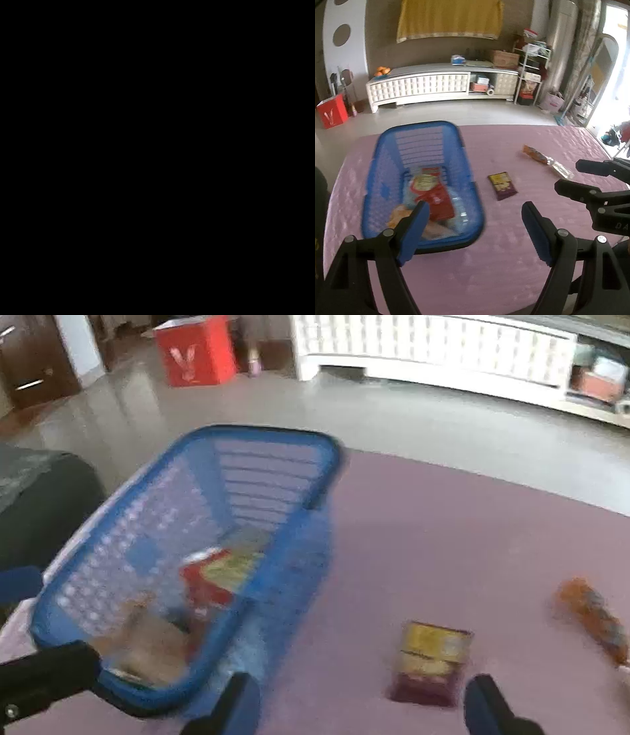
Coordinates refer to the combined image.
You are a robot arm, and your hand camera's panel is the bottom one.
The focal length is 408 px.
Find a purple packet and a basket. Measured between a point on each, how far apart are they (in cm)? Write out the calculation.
Purple packet: pixel (430, 662), depth ≈ 32.4 cm
Basket: pixel (287, 549), depth ≈ 26.1 cm
Gap across the image ≈ 13.7 cm
Depth gap = 32.4 - 26.1 = 6.3 cm
Total distance = √(gap across the image² + depth gap²) = √(13.7² + 6.3²) = 15.1 cm
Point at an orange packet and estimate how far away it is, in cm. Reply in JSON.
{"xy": [592, 619], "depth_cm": 32.1}
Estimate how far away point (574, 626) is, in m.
0.338
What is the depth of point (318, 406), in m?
1.516
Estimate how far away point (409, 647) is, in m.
0.335
